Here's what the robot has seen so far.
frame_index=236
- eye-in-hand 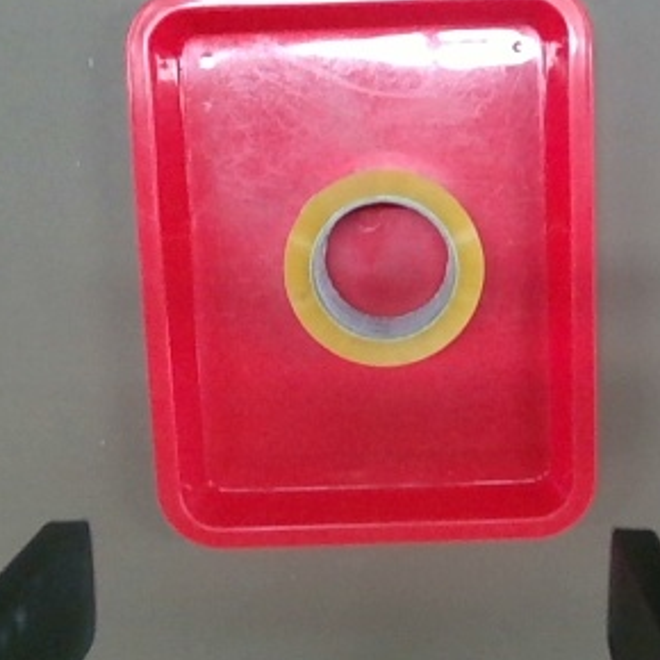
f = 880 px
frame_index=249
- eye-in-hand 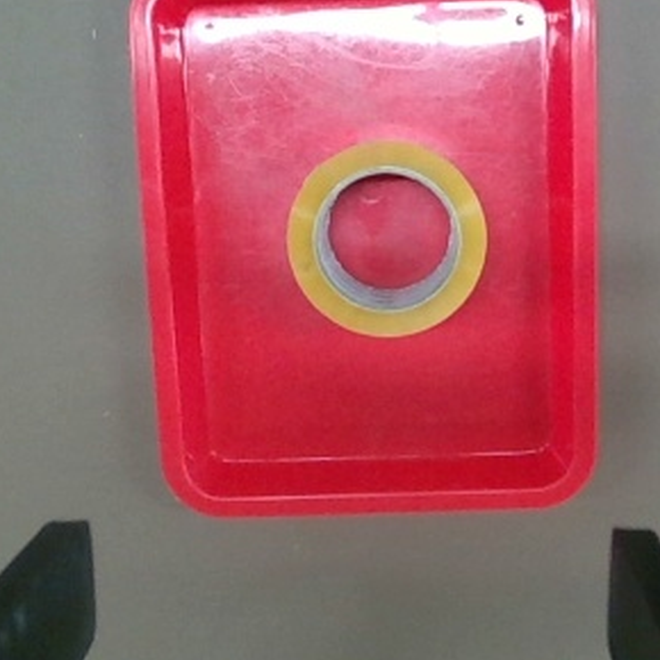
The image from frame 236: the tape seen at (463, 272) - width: 11.1 centimeters
